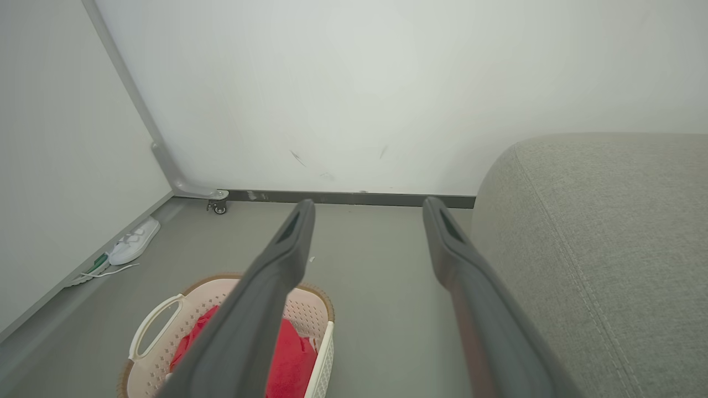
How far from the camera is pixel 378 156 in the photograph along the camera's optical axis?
2.415 feet

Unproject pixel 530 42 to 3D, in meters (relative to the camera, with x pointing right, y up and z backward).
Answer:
(0.341, 0.299, -0.514)

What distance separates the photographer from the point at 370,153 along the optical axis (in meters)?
0.74

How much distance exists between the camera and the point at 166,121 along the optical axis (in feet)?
2.61

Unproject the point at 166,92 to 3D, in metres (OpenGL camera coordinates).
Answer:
(-0.515, 0.289, -0.736)

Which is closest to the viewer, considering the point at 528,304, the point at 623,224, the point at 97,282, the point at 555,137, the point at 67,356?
the point at 623,224

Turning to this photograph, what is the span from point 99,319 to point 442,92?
94.4cm

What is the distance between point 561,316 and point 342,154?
60.9 cm

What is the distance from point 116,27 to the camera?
65.1cm

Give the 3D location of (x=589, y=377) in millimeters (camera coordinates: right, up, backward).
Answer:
(169, -130, -186)

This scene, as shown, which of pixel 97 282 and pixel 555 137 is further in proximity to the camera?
pixel 97 282

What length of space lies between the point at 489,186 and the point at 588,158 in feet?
0.47

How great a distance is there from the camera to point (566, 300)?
22.7cm

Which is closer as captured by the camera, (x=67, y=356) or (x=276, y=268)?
(x=276, y=268)

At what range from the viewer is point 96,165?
0.66 m

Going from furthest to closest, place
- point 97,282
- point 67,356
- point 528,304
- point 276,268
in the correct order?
point 97,282, point 67,356, point 528,304, point 276,268

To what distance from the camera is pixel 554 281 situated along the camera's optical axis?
9.70 inches

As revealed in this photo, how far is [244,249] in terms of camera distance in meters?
0.75

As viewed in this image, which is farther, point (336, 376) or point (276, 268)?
point (336, 376)

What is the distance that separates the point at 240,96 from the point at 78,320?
66.5 centimetres

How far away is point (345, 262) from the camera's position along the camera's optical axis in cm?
68.0

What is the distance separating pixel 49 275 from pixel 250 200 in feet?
1.68

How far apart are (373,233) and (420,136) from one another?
0.937 feet
